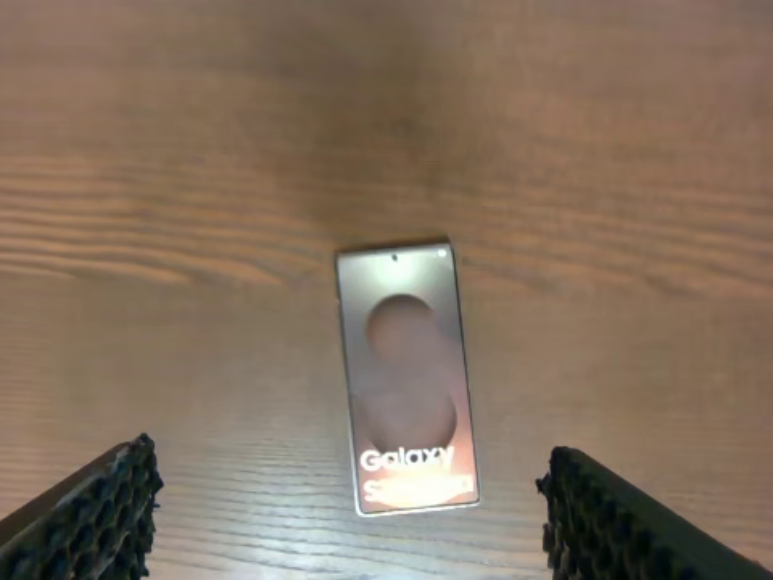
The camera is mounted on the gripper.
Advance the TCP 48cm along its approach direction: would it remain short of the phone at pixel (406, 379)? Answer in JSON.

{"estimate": false}

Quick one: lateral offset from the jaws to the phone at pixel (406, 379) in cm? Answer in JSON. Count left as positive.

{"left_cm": -2.7}

